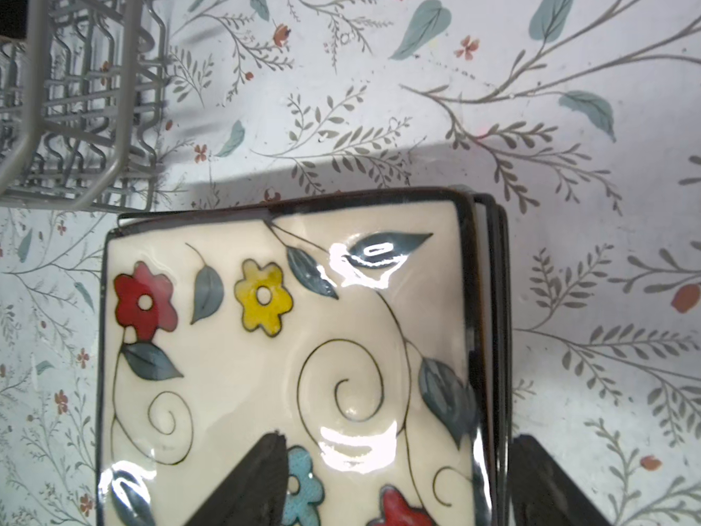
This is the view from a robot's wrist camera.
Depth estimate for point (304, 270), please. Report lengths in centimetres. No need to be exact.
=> 16 cm
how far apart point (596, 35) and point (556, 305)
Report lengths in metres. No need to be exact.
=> 0.11 m
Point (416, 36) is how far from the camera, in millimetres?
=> 171 mm
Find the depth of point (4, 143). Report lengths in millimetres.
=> 367 mm
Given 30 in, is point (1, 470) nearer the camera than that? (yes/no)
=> yes
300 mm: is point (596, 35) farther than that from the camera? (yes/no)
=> no
